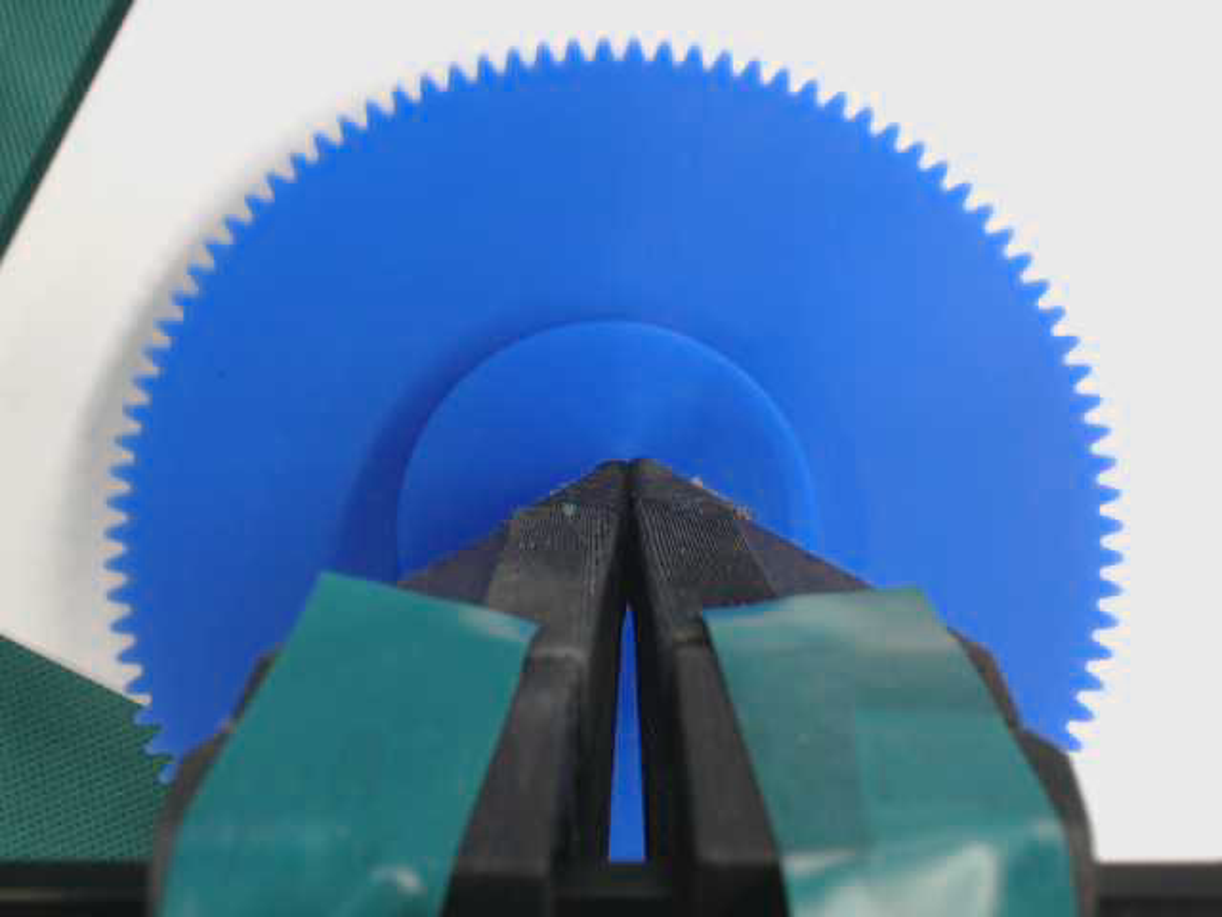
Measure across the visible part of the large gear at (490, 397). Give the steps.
Real size ≈ 13.6 cm
Edges: (148, 401), (1078, 391)
Apparent size = √((1078 − 148)² + (401 − 391)²) = 930 px
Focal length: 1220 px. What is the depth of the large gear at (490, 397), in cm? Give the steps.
Depth = focal length × real size / apparent size = 1220 × 13.6 / 930 = 17.8 cm
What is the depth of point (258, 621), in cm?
17.8
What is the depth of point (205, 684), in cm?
17.7
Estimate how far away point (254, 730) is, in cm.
7.4
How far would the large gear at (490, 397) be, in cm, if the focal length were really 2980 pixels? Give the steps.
Depth = focal length × real size / apparent size = 2980 × 13.6 / 930 = 43.6 cm
